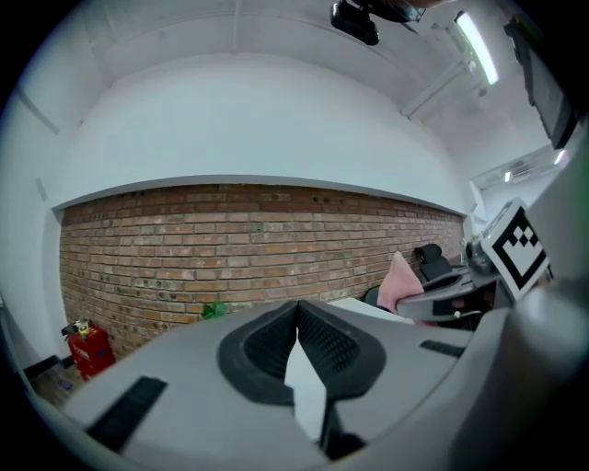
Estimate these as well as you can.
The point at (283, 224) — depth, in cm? It's about 75.1 centimeters away.
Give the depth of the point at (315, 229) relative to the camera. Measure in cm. I'd say 79.4 centimeters.
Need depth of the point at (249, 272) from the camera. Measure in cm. Estimated at 66.7 centimeters.
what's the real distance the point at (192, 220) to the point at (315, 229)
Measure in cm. Close to 67.5 centimeters.
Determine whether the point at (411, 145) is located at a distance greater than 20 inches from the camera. yes
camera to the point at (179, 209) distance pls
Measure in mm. The depth is 614 millimeters.
